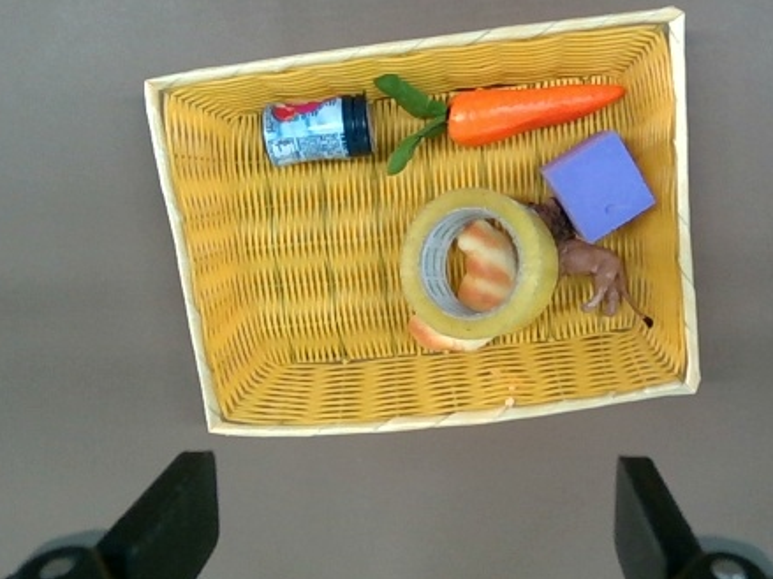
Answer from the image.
Q: If I drag the purple cube @ (594, 178) straight away from the tape, which way does it move in the image, left or right?
A: right
Q: When passing the tape over to the purple cube @ (594, 178), does the object travel rightward in the photo?
A: yes
Q: Which would use up less space in a suitcase: the yellow basket @ (289, 252) or the purple cube @ (594, 178)?
A: the purple cube
Q: Suppose the robot's fingers can barely span the tape. Would they span the yellow basket @ (289, 252)?
A: no
